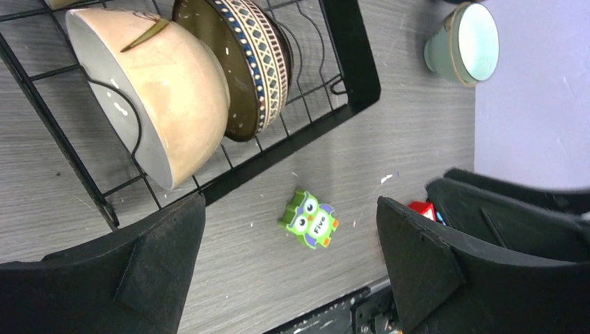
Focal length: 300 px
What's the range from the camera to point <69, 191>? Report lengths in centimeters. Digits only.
23.0
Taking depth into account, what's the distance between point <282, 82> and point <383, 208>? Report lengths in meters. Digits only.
0.114
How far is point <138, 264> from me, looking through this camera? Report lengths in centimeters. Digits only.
8.6
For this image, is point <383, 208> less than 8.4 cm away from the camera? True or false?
False.
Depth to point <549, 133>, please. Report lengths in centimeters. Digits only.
52.9
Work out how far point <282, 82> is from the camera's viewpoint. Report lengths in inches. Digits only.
8.1
